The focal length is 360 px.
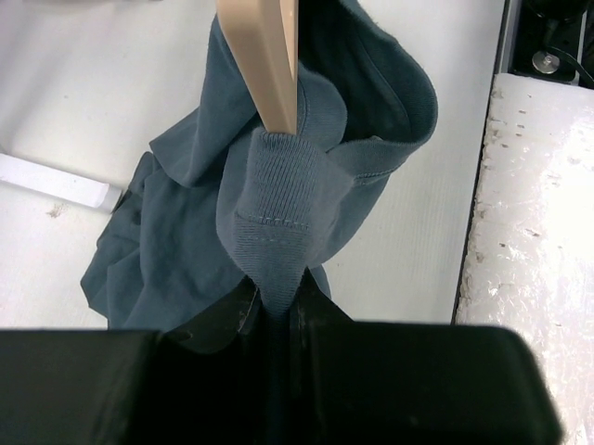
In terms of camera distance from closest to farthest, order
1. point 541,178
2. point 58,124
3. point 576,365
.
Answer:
point 576,365 < point 541,178 < point 58,124

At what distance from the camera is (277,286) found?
0.332ft

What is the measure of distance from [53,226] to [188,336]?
0.41 m

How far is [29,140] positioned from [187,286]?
0.28 meters

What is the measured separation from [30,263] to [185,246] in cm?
18.8

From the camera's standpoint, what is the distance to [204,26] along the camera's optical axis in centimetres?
44.2

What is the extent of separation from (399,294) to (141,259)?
25.9 cm

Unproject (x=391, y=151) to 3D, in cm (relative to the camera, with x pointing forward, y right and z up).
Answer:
(18.2, 4.9, 3.8)

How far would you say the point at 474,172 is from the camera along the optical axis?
1.274ft

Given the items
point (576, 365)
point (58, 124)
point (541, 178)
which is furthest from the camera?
point (58, 124)

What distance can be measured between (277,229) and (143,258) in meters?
0.29

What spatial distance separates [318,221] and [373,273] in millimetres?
278

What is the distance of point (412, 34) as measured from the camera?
42.6 cm

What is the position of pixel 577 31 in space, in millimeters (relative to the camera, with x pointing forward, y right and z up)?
(406, 321, 222)

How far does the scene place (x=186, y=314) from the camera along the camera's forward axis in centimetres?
33.0

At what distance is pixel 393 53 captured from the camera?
6.23 inches

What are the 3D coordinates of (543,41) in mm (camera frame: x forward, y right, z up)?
(406, 283, 212)

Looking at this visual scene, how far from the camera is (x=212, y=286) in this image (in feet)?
1.11

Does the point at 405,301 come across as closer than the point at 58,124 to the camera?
Yes

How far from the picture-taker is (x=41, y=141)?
420 millimetres

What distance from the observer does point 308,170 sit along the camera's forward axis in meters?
0.10

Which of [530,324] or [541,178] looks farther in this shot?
[541,178]

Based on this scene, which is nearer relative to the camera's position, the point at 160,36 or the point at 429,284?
the point at 429,284
